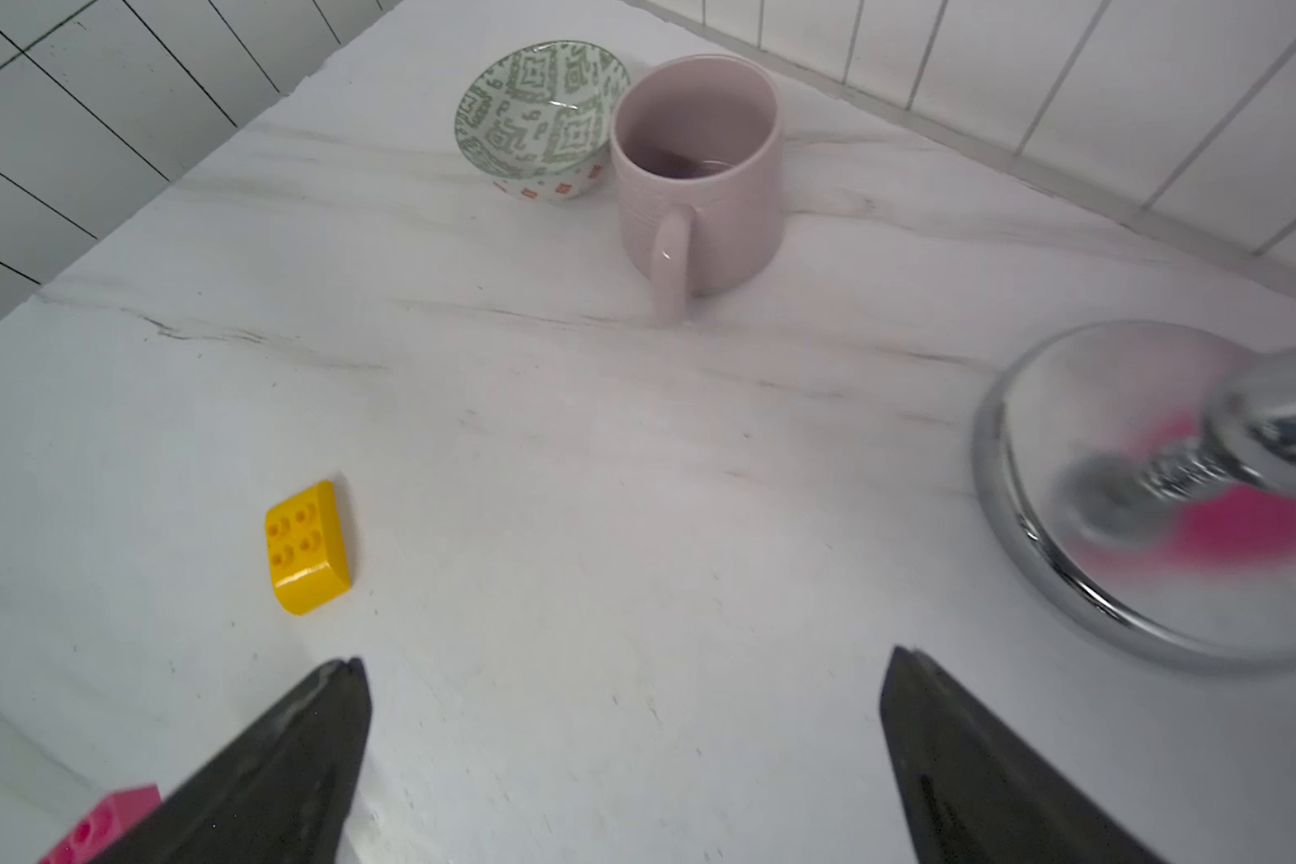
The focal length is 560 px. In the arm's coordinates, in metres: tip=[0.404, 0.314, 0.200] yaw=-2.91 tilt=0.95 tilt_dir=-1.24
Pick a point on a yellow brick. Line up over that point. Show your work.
Yellow brick: at (306, 545)
Going straight down, the gripper lands at: (675, 684)
Gap right in the picture: about -0.196 m
Gap up in the picture: about 0.059 m
Picture right, in the arm's axes = (cos(yaw), sin(yaw)) = (cos(-2.91), sin(-2.91)) = (-0.973, -0.230)
Picture up, in the arm's axes = (-sin(yaw), cos(yaw)) = (0.230, -0.973)
Move = gap right * picture right + gap up * picture up = -0.196 * (-0.973, -0.230) + 0.059 * (0.230, -0.973) = (0.204, -0.012) m
Goal = tip + move = (0.404, 0.314) + (0.204, -0.012) = (0.608, 0.302) m
Distance to move = sqrt(0.204^2 + (-0.012)^2) = 0.204 m
Lined up already (within 0.02 m)? 0.204 >= 0.02, so no
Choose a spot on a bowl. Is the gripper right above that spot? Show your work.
Bowl: at (537, 109)
Going straight down, the gripper lands at: (675, 684)
Gap right in the picture: about -0.087 m
Gap up in the picture: about 0.340 m
Picture right, in the arm's axes = (cos(yaw), sin(yaw)) = (cos(-2.91), sin(-2.91)) = (-0.973, -0.230)
Picture up, in the arm's axes = (-sin(yaw), cos(yaw)) = (0.230, -0.973)
Move = gap right * picture right + gap up * picture up = -0.087 * (-0.973, -0.230) + 0.340 * (0.230, -0.973) = (0.163, -0.311) m
Goal = tip + move = (0.404, 0.314) + (0.163, -0.311) = (0.567, 0.003) m
Distance to move = sqrt(0.163^2 + (-0.311)^2) = 0.351 m
Lined up (within 0.02 m)? 0.351 >= 0.02, so no
